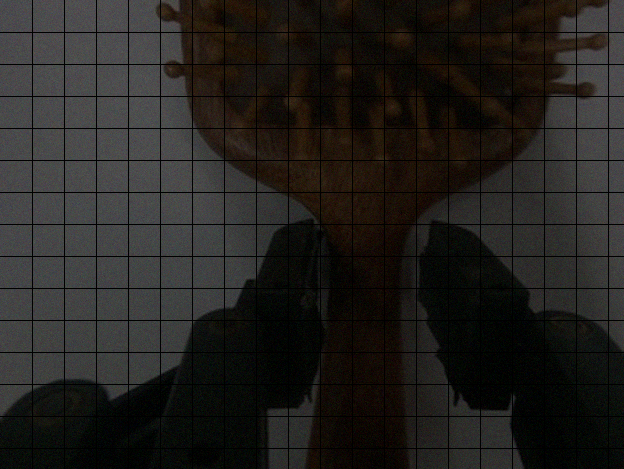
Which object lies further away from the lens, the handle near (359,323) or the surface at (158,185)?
The surface at (158,185).
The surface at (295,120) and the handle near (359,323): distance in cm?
About 4.3 centimetres.
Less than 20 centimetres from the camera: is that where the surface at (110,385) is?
Yes.
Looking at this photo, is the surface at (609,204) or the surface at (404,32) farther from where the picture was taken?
The surface at (609,204).
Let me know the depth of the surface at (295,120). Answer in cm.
About 7.9 centimetres.
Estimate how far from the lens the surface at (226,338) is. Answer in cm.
About 6.3 centimetres.
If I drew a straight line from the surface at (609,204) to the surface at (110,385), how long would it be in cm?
About 14.6 centimetres.
